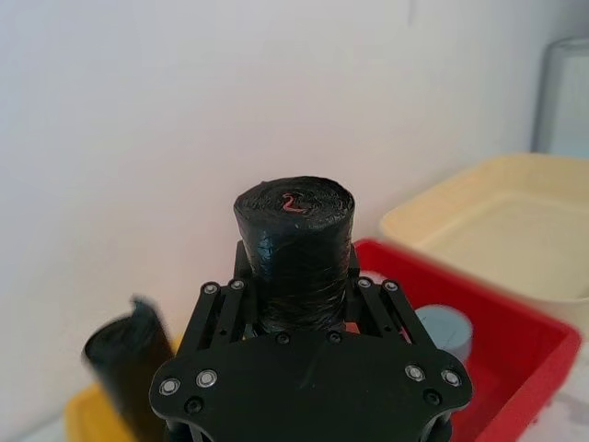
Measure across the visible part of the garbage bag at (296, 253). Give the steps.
Real span ≈ 4.1 cm
Edges: (247, 256), (349, 250)
Span in pixels = √((349 − 247)² + (256 − 250)²) = 102 px
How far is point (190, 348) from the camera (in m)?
0.124
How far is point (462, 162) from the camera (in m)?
0.604
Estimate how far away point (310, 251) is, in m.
0.135
